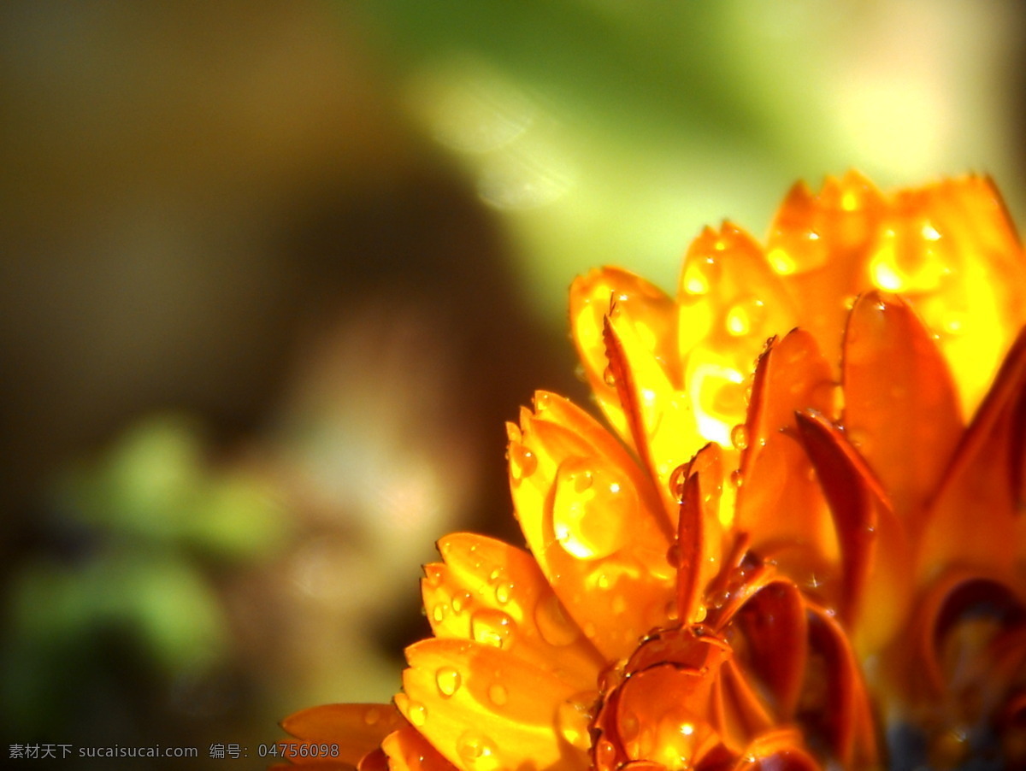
(1) How far does the orange petal at (593, 525) lie from the point of view of this shot? I need it in cm. No need to be exact. Reply in plain English.
Solution: In camera coordinates, the orange petal at (593, 525) has a depth of 6 cm.
